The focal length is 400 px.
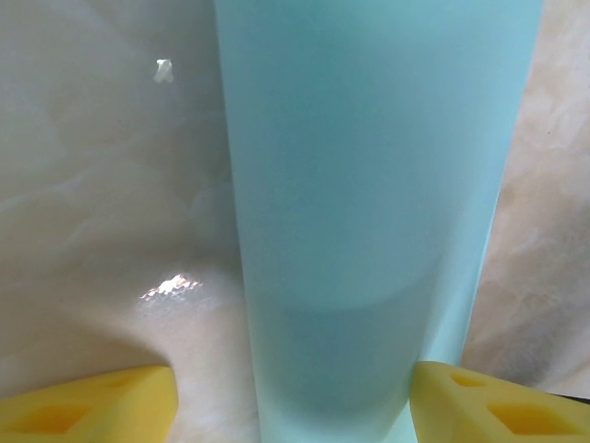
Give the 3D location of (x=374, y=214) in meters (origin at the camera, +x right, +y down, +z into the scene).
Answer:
(0.017, -0.001, 0.086)

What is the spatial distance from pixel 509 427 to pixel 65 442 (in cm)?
7.4

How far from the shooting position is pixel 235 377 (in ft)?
0.325

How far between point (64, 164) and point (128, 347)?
0.131 ft

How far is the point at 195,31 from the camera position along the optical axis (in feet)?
0.211

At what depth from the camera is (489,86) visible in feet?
0.312

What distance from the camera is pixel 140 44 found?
0.061 m

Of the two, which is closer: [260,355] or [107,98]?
[107,98]

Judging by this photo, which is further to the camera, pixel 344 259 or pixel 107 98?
pixel 344 259

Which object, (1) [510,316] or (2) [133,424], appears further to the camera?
(1) [510,316]

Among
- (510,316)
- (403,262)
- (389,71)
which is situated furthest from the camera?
(510,316)

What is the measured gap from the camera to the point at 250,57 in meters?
0.067

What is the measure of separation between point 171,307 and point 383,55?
6.5cm

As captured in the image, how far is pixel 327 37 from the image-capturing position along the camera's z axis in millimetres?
68

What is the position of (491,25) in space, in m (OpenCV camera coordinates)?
(0.043, -0.042, 0.088)

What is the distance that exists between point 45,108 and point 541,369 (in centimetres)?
22.3

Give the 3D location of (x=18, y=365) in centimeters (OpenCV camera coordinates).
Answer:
(-5.2, 2.7, 7.2)

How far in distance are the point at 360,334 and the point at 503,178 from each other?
2.48 inches

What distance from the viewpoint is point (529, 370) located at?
0.606 feet

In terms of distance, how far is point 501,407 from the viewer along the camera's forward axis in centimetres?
7.0

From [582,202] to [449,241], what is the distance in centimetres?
7.2

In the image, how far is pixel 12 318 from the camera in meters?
0.068

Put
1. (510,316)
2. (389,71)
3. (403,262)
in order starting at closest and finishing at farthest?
(389,71)
(403,262)
(510,316)
